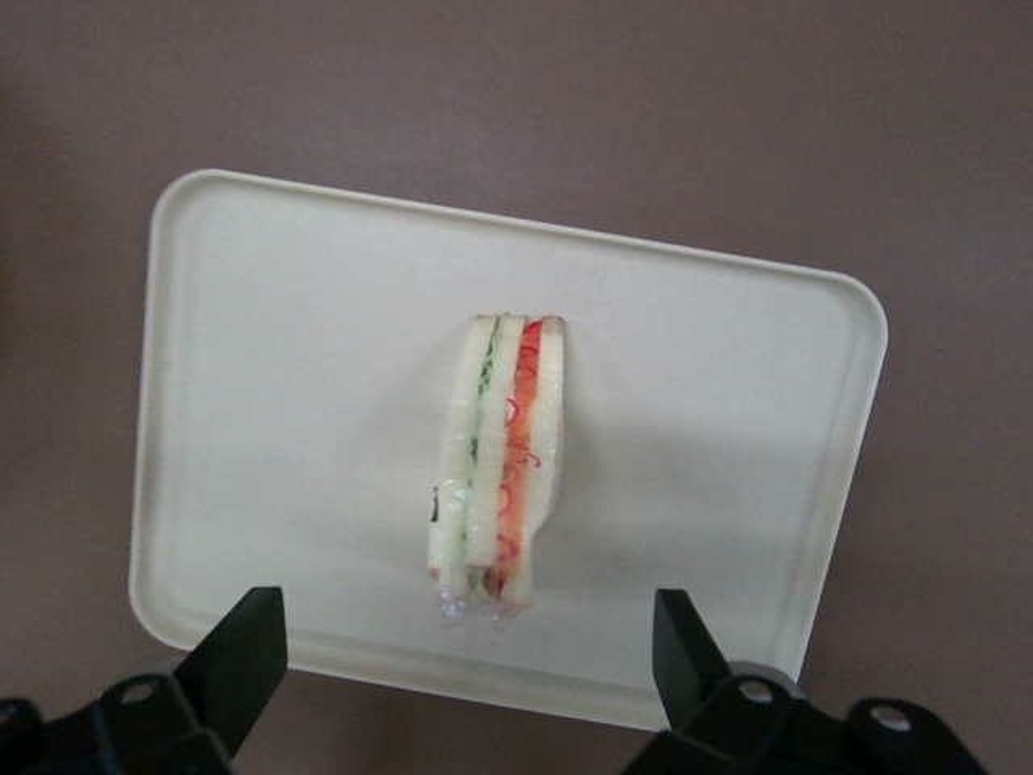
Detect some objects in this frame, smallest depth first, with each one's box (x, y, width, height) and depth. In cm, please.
wrapped sandwich: [428, 315, 135, 305], 28.2 cm
white tray: [129, 171, 757, 557], 32.9 cm

